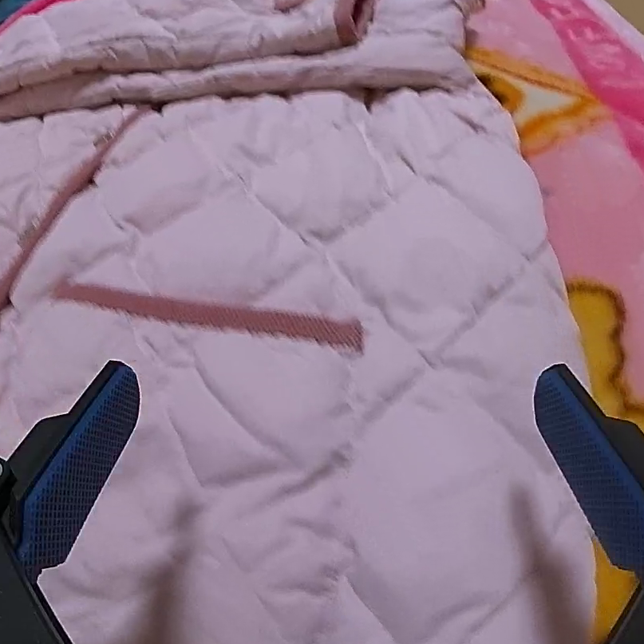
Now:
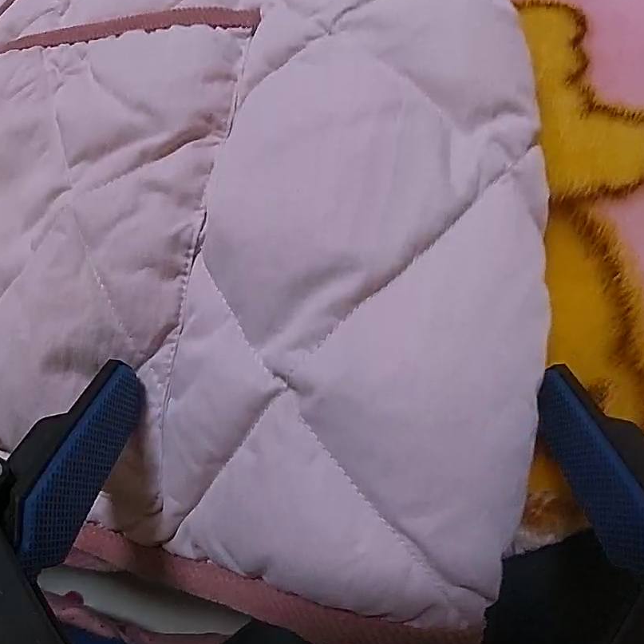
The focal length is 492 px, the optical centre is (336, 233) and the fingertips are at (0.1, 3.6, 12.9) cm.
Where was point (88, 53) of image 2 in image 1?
[190, 345]
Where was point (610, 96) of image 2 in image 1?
[641, 394]
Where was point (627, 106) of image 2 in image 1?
out of view
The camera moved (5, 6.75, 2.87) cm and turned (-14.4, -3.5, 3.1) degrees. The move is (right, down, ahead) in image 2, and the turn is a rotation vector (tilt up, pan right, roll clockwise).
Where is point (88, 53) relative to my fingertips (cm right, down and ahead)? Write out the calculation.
In image 1: (190, 345)
Lens distortion: too large to triangulate
Estimated depth ≈ 15.8 cm
Right of the camera ≈ -9.3 cm
Down from the camera ≈ -6.7 cm
Offset = (right, down, depth) - fingertips = (-9.3, -6.7, 15.8) - (0.1, 3.6, 12.9) = (-9.4, -10.3, 2.9) cm
Between the fingers? no
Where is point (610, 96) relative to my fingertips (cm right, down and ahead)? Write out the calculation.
In image 1: (641, 394)
Lens distortion: too large to triangulate
Estimated depth ≈ 15.5 cm
Right of the camera ≈ 10.0 cm
Down from the camera ≈ -5.0 cm
Offset = (right, down, depth) - fingertips = (10.0, -5.0, 15.5) - (0.1, 3.6, 12.9) = (9.9, -8.6, 2.6) cm
Between the fingers? no
